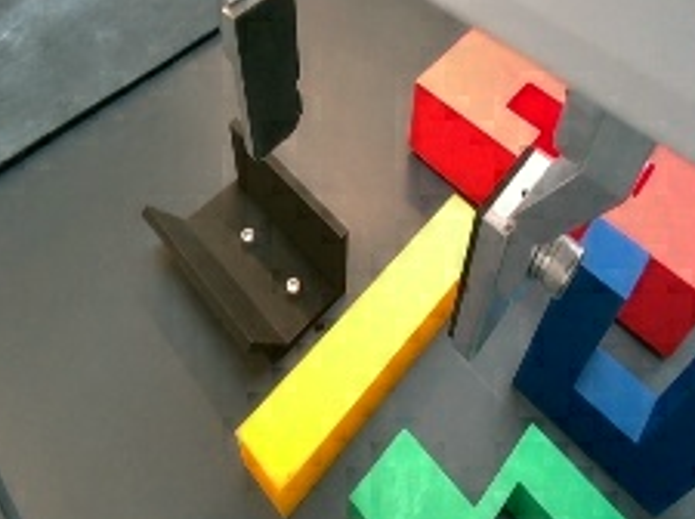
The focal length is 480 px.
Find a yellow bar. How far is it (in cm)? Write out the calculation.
Pixel: (369, 350)
Edges: (334, 322), (397, 380)
Apparent size = √((397 - 334)² + (380 - 322)²) = 86 px
Actual size ≈ 5.1 cm
Depth = focal length × actual size / apparent size = 480 × 5.1 / 86 = 28.5 cm
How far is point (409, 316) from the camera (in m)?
0.300
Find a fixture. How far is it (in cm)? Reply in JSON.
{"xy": [254, 257], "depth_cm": 35.8}
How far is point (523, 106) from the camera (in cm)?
39.6
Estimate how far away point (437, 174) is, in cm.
40.8
